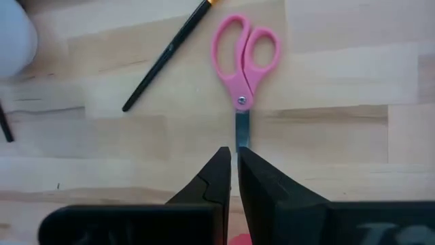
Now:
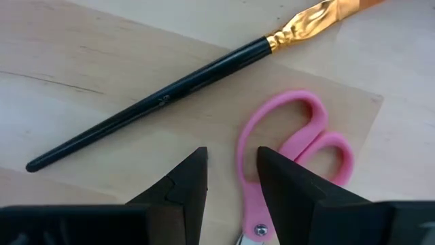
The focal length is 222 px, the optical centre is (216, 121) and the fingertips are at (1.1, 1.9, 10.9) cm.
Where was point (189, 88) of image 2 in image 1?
[179, 38]
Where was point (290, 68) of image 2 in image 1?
[225, 7]
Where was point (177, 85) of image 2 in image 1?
[175, 38]
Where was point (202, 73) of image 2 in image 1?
[183, 29]
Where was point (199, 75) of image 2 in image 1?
[181, 30]
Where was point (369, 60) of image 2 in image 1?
out of view
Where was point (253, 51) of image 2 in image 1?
[200, 7]
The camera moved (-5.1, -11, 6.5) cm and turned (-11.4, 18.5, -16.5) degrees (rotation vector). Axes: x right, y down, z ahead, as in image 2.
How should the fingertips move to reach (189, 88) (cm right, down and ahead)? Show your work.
Same point in image 1: (179, 38)
Lens distortion: small
With the camera's turn undone = (179, 38) rotated by (11.4, -18.5, 16.5) degrees = (130, -50)
Parallax in y = -50 − 88 = -138 px
Pixels from centre = -50 − 121 = -171 px
Depth = (focal length × move down − pixels from centre × move ahead) ÷ parallax = (222 × (-11) − (-171) × 6.5) ÷ (-138) = (-2442 − (-1111.5)) ÷ (-138) = -1330.5 ÷ (-138) = 9.6 cm
Right of the camera = (x − centre x) × depth ÷ focal length = (189 − 216) × 9.6 ÷ 222 = -1.2 cm
Down from the camera = (y − centre y) × depth ÷ focal length = (88 − 121) × 9.6 ÷ 222 = -1.4 cm
Offset = (right, down, depth) − fingertips = (-1.2, -1.4, 9.6) − (1.1, 1.9, 10.9) = (-2.3, -3.3, -1.3) cm
Between the fingers? no
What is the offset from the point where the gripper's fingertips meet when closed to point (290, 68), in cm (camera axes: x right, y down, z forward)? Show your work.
Same point in image 1: (225, 7)
Lens distortion: small
With the camera's turn undone = (225, 7) rotated by (11.4, -18.5, 16.5) degrees = (194, -60)
Parallax in y = -60 − 68 = -128 px
Pixels from centre = -60 − 121 = -181 px
Depth = (focal length × move down − pixels from centre × move ahead) ÷ parallax = (222 × (-11) − (-181) × 6.5) ÷ (-128) = (-2442 − (-1176.5)) ÷ (-128) = -1265.5 ÷ (-128) = 9.9 cm
Right of the camera = (x − centre x) × depth ÷ focal length = (290 − 216) × 9.9 ÷ 222 = 3.3 cm
Down from the camera = (y − centre y) × depth ÷ focal length = (68 − 121) × 9.9 ÷ 222 = -2.4 cm
Offset = (right, down, depth) − fingertips = (3.3, -2.4, 9.9) − (1.1, 1.9, 10.9) = (2.2, -4.3, -1.0) cm
Between the fingers? no
